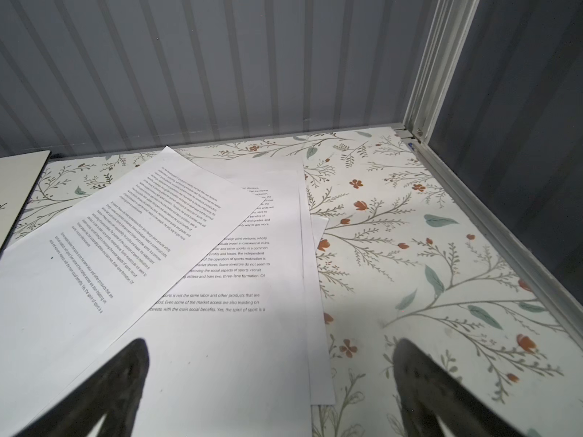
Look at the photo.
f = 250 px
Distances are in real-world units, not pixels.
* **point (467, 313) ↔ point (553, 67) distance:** 253 millimetres
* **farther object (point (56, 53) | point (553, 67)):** Point (56, 53)
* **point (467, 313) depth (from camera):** 212 millimetres
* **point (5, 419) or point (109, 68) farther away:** Point (109, 68)
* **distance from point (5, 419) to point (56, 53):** 435 millimetres
